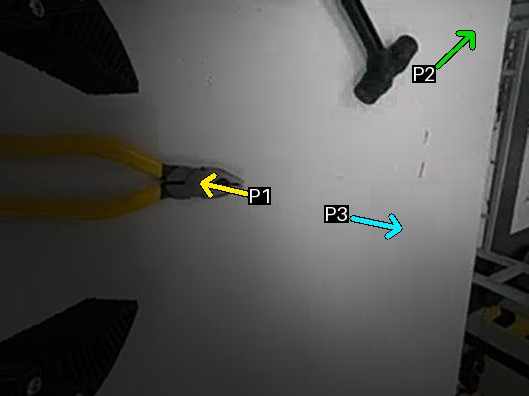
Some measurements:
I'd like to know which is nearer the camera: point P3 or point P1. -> point P1
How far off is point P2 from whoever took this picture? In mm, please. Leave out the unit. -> 387
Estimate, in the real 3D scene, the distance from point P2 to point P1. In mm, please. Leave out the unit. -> 349
